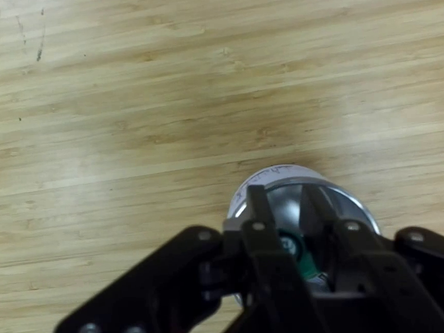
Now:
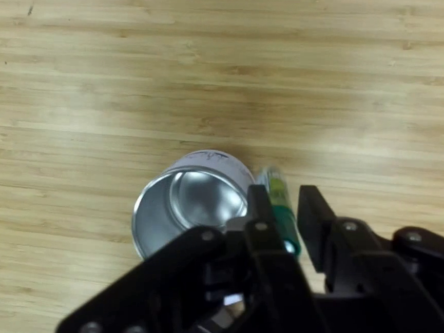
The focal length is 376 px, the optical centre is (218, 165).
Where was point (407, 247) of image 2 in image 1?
on the gripper
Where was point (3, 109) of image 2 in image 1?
[25, 172]
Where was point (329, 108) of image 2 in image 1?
[401, 85]
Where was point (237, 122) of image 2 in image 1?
[299, 125]
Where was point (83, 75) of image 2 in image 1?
[111, 112]
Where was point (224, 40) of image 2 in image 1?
[265, 38]
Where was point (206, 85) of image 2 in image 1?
[254, 92]
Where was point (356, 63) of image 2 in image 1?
[419, 30]
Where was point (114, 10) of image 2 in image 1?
[133, 33]
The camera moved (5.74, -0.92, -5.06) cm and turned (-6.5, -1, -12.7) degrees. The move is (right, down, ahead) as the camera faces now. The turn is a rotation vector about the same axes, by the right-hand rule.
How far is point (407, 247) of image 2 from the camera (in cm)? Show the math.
In image 1: it moves with the camera, so can't triangulate
Depth by eye ≈ 11.7 cm
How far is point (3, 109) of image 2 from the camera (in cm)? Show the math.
In image 1: (25, 172)
Lens distortion: small
Without the rotation = (25, 172) rotated by (6.5, 1, 12.7) degrees = (39, 88)
Parallax in x = 39 - 3 = 36 px
Pixels from centre = 39 - 218 = -179 px
Depth = (focal length × move right - pixels from centre × move ahead) / parallax = (376 × 5.74 - (-179) × (-5.06)) / 36 = (2158.24 - 905.74) / 36 = 1252.5 / 36 = 34.8 cm
